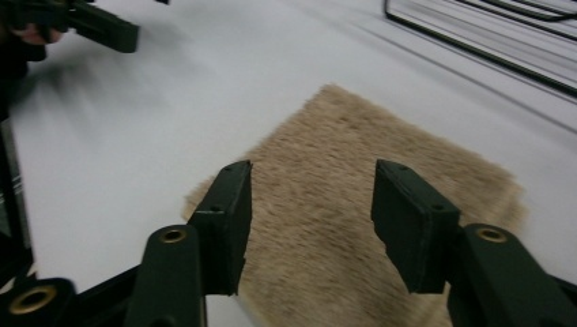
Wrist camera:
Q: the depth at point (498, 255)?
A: about 5.9 centimeters
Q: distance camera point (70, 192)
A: about 19.9 centimeters
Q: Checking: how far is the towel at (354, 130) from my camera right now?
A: about 17.2 centimeters
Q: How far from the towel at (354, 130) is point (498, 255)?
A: about 11.9 centimeters
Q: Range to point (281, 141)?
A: about 17.5 centimeters
